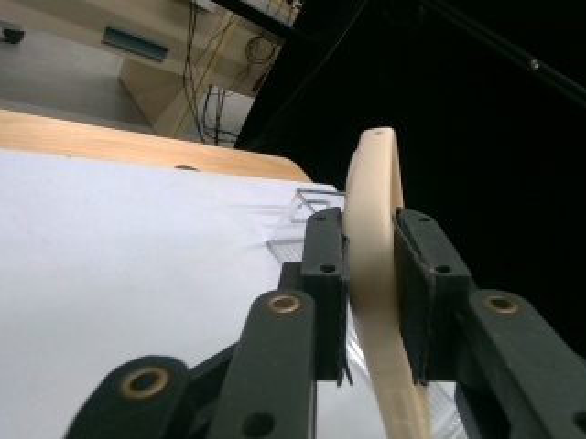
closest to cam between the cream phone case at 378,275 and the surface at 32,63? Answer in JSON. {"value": "cream phone case at 378,275"}
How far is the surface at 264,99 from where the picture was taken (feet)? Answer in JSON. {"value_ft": 5.0}
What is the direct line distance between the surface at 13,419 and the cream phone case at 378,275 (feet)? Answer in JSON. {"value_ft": 0.7}
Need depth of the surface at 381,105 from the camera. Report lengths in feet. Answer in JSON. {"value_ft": 4.2}
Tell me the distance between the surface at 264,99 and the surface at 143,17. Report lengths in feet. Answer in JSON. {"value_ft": 1.5}
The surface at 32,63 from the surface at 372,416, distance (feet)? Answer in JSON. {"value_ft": 6.3}
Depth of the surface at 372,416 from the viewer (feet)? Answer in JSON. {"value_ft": 1.1}
